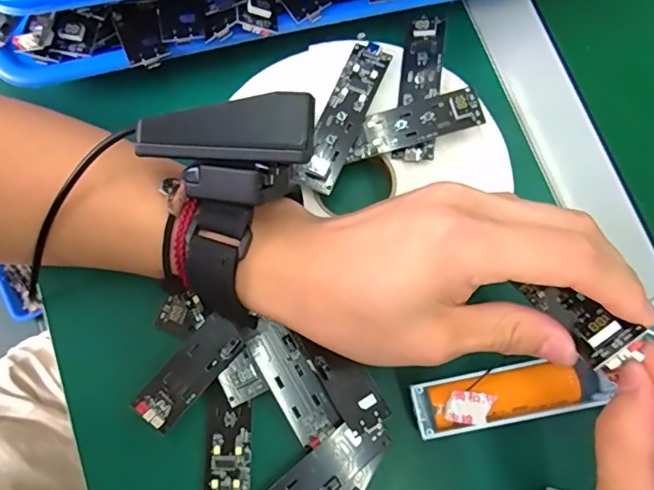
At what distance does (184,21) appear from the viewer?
283 millimetres

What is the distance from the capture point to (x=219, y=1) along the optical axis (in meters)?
0.28

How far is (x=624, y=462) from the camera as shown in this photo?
0.577ft

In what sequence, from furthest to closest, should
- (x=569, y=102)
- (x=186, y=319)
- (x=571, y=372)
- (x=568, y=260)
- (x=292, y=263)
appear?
1. (x=569, y=102)
2. (x=186, y=319)
3. (x=571, y=372)
4. (x=292, y=263)
5. (x=568, y=260)

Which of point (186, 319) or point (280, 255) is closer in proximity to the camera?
point (280, 255)

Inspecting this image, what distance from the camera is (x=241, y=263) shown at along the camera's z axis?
214mm

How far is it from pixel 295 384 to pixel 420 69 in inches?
7.55

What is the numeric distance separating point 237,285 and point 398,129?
131 mm

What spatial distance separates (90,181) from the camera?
0.738 ft

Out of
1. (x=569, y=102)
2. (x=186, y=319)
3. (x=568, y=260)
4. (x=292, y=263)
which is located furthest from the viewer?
(x=569, y=102)

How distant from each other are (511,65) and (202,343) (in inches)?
9.67

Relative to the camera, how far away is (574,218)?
0.633 ft

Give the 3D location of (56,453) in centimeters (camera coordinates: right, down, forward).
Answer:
(-20.9, 16.1, 38.9)

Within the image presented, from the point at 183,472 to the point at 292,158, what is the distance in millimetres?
175

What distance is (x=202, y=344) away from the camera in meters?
0.26

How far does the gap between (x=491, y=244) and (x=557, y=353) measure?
0.198 ft

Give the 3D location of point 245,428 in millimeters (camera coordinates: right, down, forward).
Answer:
(-43, 96, 266)

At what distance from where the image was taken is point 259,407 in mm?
267

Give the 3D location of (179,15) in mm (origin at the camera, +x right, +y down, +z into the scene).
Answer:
(-81, -126, 281)

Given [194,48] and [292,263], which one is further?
[194,48]

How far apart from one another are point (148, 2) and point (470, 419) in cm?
28.1

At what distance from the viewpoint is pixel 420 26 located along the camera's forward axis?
29.7 centimetres

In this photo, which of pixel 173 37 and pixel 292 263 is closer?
pixel 292 263
